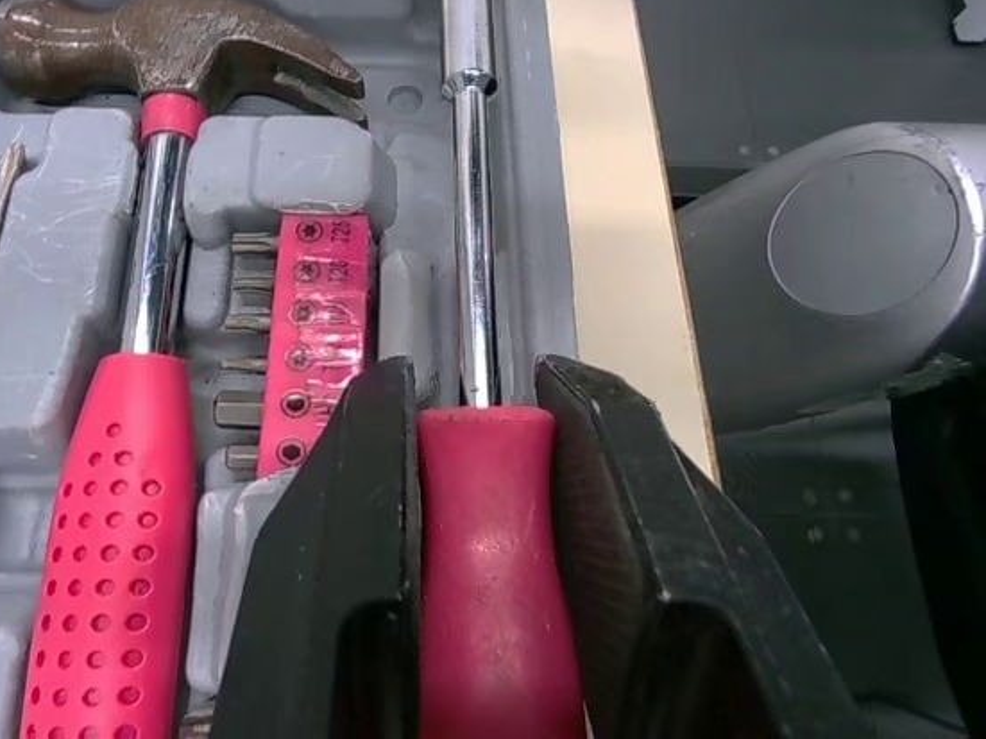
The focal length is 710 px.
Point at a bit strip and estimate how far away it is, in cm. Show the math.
Pixel: (301, 344)
Edges: (268, 341), (368, 350)
Apparent size = sqrt((368 - 268)**2 + (350 - 341)**2) = 100 px
Physical size ~ 1.7 cm
Distance = focal length * physical size / apparent size = 710 * 1.7 / 100 = 12.1 cm
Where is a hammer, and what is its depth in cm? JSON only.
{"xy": [145, 419], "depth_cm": 10.9}
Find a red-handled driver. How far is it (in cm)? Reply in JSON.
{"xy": [469, 149], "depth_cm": 11.5}
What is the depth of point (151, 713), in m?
0.097
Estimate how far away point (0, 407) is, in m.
0.110
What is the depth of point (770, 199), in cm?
25.0
